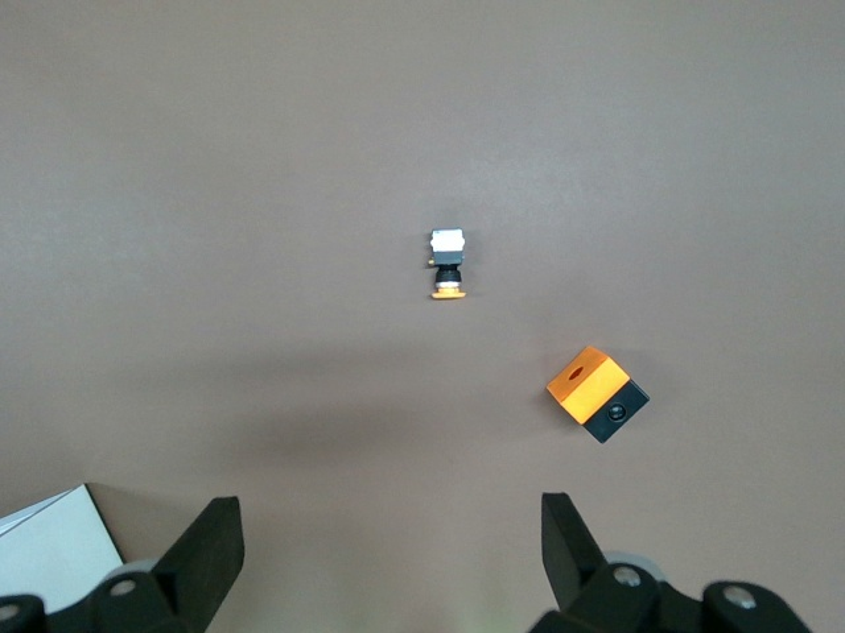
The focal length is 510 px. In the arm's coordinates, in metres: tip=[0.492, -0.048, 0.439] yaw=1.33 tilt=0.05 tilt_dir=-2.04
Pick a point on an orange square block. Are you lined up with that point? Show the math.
Orange square block: pixel (594, 391)
Spot straight below the gripper: (430, 329)
Gap right in the image ≈ 0.175 m
Gap up in the image ≈ -0.058 m
Image right, in the arm's axes = (cos(yaw), sin(yaw)) = (cos(1.33), sin(1.33)) = (0.238, 0.971)
Image up, in the arm's axes = (-sin(yaw), cos(yaw)) = (-0.971, 0.238)
Move = gap right × image right + gap up × image up = 0.175 × (0.238, 0.971) + (-0.058) × (-0.971, 0.238) = (0.098, 0.156) m
Goal = tip + move = (0.492, -0.048) + (0.098, 0.156) = (0.590, 0.108) m
Length of the move = √(0.098² + 0.156²) = 0.184 m
Lined up (within 0.02 m)? 0.184 ≥ 0.02, so no
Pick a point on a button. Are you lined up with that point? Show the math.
Button: pixel (449, 264)
Spot straight below the gripper: (430, 329)
Gap right in the image ≈ 0.023 m
Gap up in the image ≈ 0.077 m
Image right, in the arm's axes = (cos(yaw), sin(yaw)) = (cos(1.33), sin(1.33)) = (0.238, 0.971)
Image up, in the arm's axes = (-sin(yaw), cos(yaw)) = (-0.971, 0.238)
Move = gap right × image right + gap up × image up = 0.023 × (0.238, 0.971) + 0.077 × (-0.971, 0.238) = (-0.069, 0.041) m
Goal = tip + move = (0.492, -0.048) + (-0.069, 0.041) = (0.423, -0.007) m
Length of the move = √((-0.069)² + 0.041²) = 0.080 m
Lined up (within 0.02 m)? 0.080 ≥ 0.02, so no
